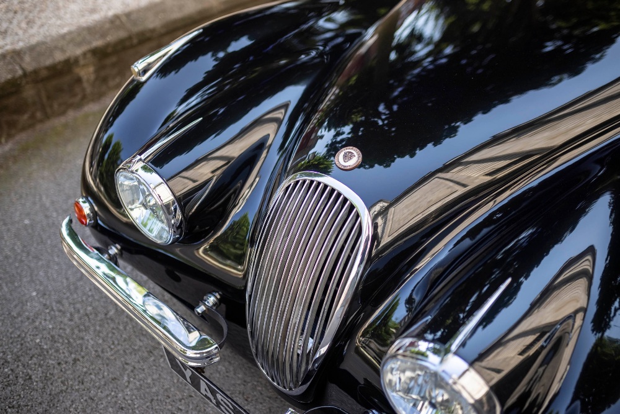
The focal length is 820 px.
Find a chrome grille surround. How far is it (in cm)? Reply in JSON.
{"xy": [304, 276], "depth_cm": 151.0}
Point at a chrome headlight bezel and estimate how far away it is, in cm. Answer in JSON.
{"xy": [158, 197], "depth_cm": 162.6}
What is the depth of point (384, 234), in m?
1.49
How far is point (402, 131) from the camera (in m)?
1.56
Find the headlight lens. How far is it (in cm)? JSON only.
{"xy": [149, 202], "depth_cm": 165.7}
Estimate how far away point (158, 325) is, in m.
1.61
